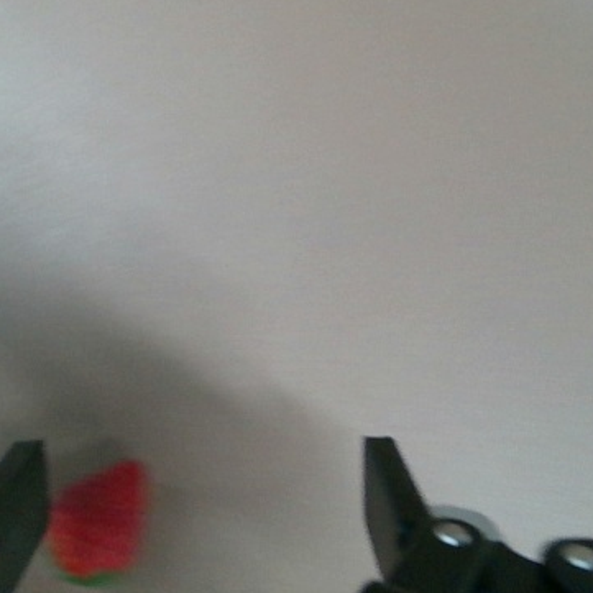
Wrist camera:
The span of the red strawberry @ [96, 529] from edge to edge is 33 mm.
